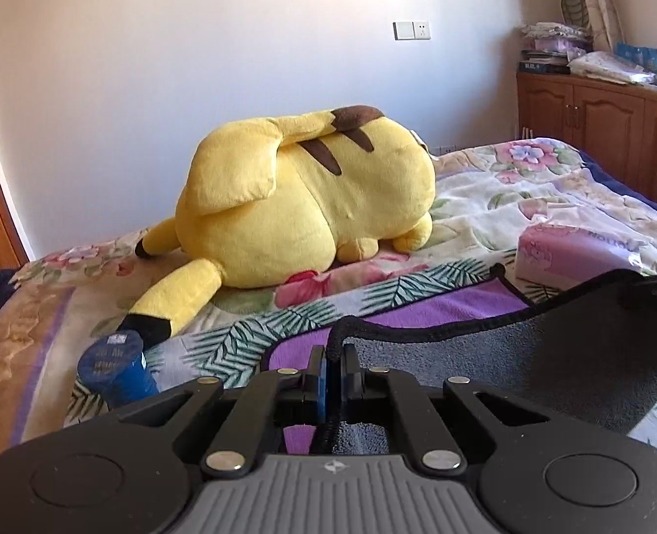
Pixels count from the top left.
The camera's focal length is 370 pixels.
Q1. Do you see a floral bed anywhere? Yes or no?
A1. Yes.

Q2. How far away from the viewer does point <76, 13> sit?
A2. Around 88.1cm.

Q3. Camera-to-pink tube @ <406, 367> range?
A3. Can't see any pink tube.

